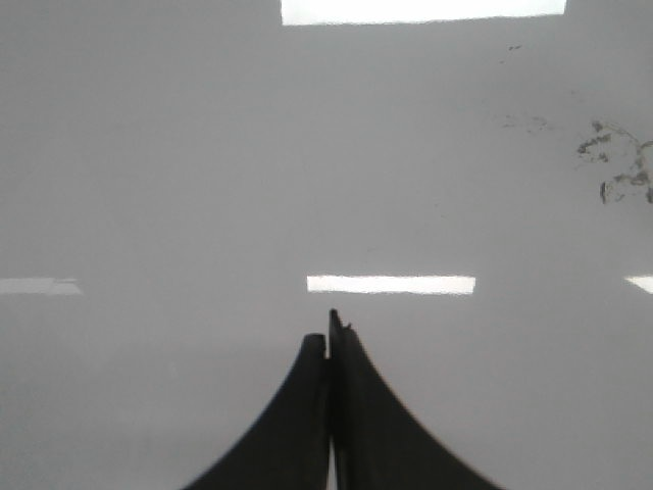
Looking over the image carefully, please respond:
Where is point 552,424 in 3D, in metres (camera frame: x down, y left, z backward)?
(0.121, -0.145, -0.321)

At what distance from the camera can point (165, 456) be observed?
329mm

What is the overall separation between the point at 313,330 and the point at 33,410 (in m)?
0.194

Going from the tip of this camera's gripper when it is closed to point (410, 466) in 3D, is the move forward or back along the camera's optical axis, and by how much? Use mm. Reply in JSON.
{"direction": "back", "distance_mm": 51}

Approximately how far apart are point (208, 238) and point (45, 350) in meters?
0.133

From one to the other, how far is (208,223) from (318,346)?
260mm

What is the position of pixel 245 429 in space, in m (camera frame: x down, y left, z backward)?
(0.128, 0.051, -0.329)

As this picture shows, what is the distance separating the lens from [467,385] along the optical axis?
327 mm

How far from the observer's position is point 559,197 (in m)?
0.342

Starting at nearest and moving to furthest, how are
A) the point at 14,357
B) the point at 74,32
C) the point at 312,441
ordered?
the point at 312,441
the point at 14,357
the point at 74,32

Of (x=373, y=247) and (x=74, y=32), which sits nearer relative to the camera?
(x=373, y=247)

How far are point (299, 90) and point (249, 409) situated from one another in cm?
22.3

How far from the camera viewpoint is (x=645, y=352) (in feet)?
1.065

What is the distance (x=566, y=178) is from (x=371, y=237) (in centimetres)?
13.8

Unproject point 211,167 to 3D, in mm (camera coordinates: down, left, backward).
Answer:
(-46, 79, -357)

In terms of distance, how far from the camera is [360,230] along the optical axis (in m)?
0.345

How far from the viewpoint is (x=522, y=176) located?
34.5 centimetres

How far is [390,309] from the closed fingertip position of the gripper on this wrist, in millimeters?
224

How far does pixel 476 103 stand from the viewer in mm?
354

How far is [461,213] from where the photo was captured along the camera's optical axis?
34.3cm

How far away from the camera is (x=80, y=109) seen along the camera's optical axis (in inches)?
14.52

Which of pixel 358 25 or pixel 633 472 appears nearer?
pixel 633 472

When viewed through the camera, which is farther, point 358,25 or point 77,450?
point 358,25

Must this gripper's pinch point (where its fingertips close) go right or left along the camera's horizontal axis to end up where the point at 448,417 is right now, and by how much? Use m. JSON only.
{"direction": "right", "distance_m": 0.077}

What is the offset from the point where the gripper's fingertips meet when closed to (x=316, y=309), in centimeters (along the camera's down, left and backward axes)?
(2.0, 0.7, -22.2)

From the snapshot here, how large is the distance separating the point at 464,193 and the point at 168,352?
0.228 metres

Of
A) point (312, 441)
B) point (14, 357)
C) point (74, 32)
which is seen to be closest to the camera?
point (312, 441)
